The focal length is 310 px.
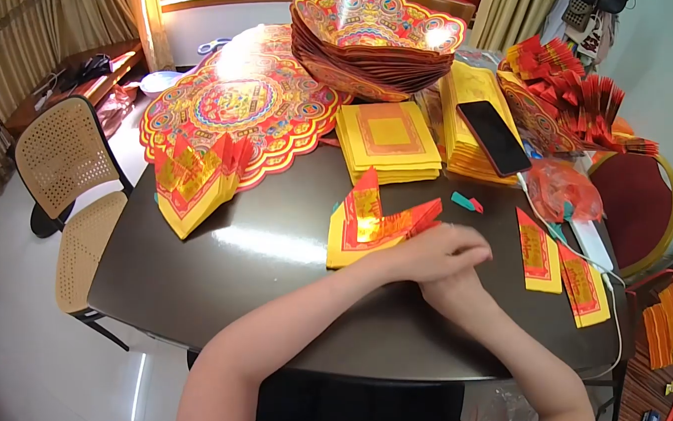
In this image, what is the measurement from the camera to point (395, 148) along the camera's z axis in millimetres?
538

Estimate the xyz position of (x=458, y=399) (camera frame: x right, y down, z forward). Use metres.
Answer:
(0.262, 0.422, 0.549)

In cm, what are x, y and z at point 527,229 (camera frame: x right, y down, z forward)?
(35.0, 3.2, 48.6)

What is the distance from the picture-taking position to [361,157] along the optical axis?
0.52 meters

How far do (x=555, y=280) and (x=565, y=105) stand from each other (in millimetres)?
430

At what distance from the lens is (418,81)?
1.819 feet

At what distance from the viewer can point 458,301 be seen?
33.4 cm

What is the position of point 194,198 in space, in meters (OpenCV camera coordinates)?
(-0.228, -0.021, 0.455)

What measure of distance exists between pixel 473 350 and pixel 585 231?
13.98 inches

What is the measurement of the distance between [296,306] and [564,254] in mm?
480

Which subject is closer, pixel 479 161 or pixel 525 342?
pixel 525 342

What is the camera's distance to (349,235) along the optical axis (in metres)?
0.46

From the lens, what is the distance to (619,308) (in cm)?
37.3

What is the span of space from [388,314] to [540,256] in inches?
11.53

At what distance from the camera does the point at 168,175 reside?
1.536 ft

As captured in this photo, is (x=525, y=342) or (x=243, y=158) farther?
(x=243, y=158)

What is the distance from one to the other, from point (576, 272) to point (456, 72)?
20.45 inches

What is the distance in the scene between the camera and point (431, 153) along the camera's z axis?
21.16 inches

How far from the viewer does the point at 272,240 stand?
2443 millimetres

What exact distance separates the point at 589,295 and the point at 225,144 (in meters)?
0.68
